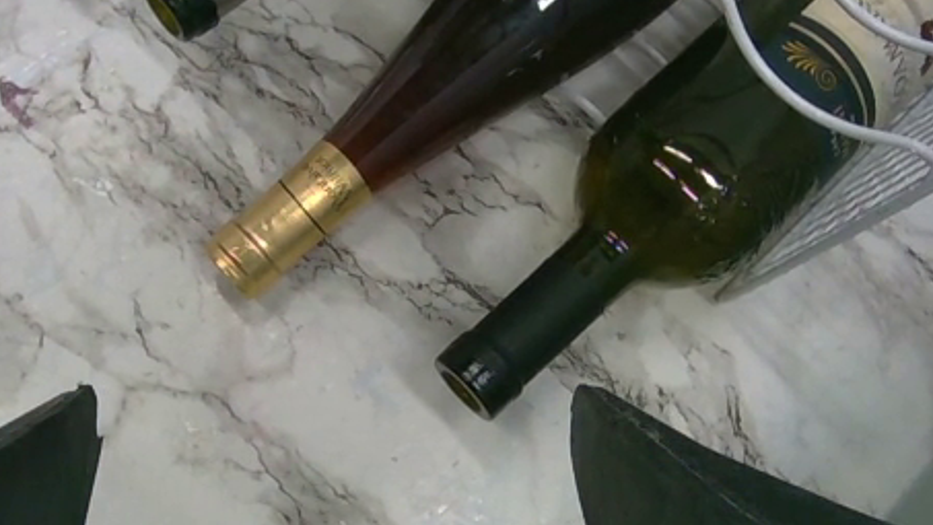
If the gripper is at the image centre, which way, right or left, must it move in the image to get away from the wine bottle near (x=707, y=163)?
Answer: left
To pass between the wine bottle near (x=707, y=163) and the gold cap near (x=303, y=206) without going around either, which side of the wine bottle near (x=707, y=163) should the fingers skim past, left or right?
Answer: left
